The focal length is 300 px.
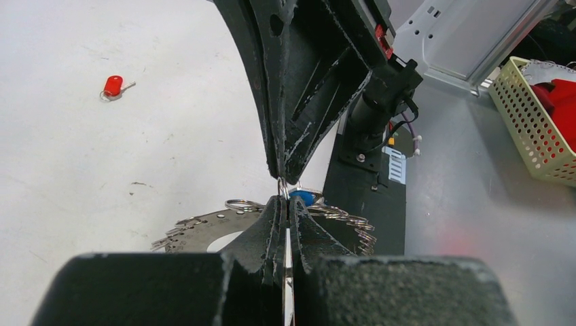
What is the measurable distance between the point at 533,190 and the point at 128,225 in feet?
2.176

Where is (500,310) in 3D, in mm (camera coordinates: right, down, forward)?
(22, 15, 30)

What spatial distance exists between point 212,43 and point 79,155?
323 mm

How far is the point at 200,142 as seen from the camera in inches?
16.74

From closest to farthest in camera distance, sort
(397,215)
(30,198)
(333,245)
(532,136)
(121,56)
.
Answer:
1. (333,245)
2. (30,198)
3. (397,215)
4. (121,56)
5. (532,136)

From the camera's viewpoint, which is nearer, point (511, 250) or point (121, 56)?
point (511, 250)

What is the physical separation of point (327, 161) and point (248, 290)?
1.375 ft

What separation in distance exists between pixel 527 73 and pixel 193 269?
823 mm

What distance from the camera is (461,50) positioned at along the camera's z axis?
2.170 feet

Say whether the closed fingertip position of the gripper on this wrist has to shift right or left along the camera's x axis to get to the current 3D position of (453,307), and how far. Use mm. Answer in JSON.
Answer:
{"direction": "right", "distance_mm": 18}

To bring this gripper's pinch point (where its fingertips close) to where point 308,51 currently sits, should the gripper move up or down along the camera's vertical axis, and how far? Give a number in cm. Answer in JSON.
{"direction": "up", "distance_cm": 7.7}

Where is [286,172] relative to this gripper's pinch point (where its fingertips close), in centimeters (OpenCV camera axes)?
(-0.1, -1.5, 0.7)

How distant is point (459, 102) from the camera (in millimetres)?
651

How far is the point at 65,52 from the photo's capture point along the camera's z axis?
47.3 cm

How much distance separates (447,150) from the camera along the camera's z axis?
1.794ft

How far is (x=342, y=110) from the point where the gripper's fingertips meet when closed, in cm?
5.9

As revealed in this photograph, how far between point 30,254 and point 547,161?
0.765 metres

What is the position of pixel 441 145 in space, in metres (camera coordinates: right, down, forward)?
(0.282, -0.039, 0.552)

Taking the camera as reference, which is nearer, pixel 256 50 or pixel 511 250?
pixel 256 50

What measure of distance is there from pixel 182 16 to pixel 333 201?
0.494 meters

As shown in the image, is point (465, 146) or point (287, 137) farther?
point (465, 146)

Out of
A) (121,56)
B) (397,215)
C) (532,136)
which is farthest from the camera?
(532,136)

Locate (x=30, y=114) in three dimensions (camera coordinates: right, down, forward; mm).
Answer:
(-351, -69, 391)

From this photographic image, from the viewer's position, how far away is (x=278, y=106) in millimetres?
144

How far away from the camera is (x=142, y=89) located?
462mm

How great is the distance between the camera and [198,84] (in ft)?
1.629

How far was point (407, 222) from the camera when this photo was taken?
0.432 meters
